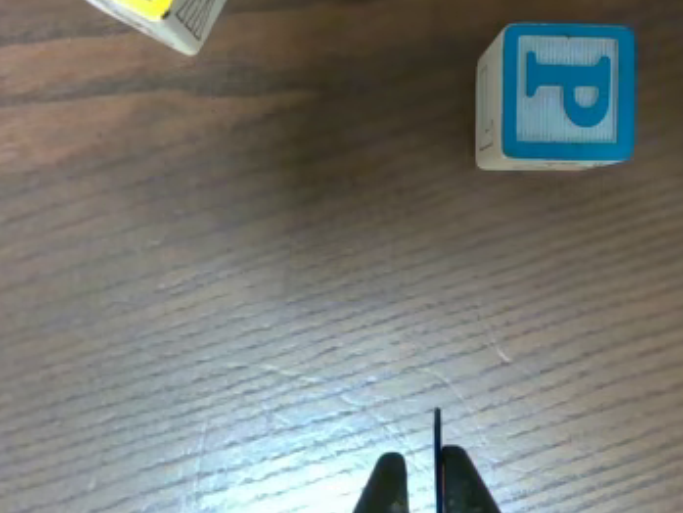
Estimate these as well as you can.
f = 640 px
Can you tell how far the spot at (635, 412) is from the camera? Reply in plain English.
The z-distance from the camera to the spot at (635, 412) is 16.9 cm.
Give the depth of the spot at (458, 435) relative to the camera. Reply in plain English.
The spot at (458, 435) lies at roughly 17.0 cm from the camera.
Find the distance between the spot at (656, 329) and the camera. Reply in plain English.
Seen from the camera, the spot at (656, 329) lies at a depth of 16.8 cm.
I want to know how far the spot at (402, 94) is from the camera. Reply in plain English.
In this image, the depth of the spot at (402, 94) is roughly 16.6 cm.
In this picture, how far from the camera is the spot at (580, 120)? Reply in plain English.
The spot at (580, 120) appears at a camera distance of 13.5 cm.
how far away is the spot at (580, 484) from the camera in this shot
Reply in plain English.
The z-distance from the camera to the spot at (580, 484) is 17.0 cm.
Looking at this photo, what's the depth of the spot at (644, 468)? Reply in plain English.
Seen from the camera, the spot at (644, 468) lies at a depth of 17.0 cm.
